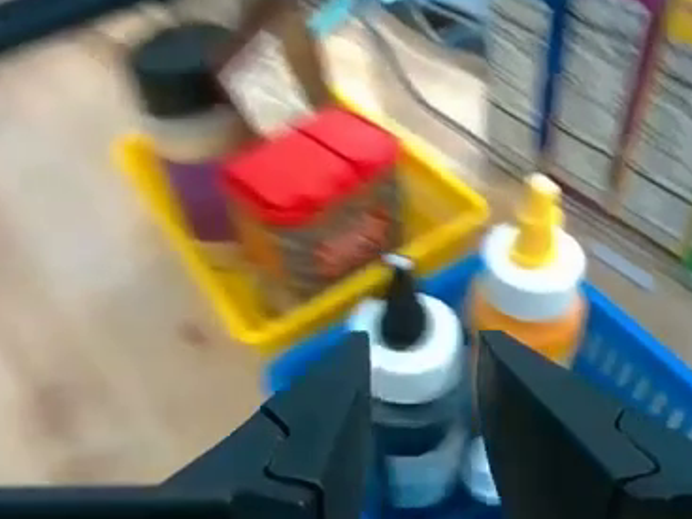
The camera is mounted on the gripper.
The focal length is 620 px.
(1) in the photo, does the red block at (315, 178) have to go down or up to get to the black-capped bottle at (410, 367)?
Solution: down
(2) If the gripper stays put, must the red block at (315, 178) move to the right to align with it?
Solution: yes
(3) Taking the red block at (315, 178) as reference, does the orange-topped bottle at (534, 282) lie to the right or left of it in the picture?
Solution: right
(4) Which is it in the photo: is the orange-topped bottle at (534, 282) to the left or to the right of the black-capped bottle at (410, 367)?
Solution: right
